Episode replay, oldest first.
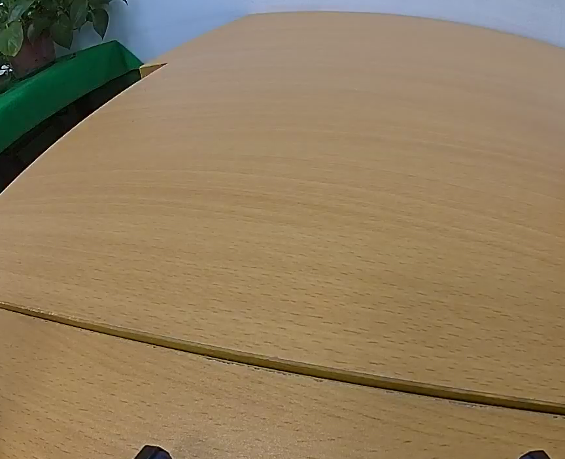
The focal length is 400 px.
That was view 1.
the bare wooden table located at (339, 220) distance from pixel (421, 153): 0.083 metres.
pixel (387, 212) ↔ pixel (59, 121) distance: 0.823 metres.
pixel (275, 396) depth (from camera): 0.119 metres.
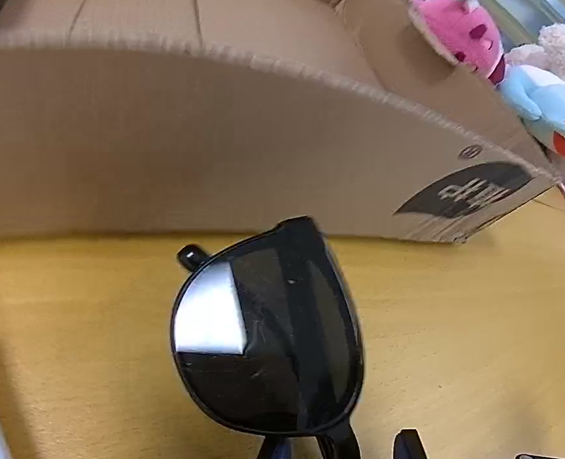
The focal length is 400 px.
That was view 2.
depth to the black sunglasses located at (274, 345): 0.095 metres.
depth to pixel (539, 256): 0.315 metres.
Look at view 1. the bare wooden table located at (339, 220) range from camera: 0.183 metres.
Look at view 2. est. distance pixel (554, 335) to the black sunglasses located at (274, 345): 0.269 metres.
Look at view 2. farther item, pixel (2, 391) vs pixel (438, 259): Pixel (438, 259).
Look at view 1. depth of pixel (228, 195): 0.209 metres.
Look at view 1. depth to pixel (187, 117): 0.305 metres.
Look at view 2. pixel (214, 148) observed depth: 0.111 metres.
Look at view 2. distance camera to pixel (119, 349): 0.116 metres.
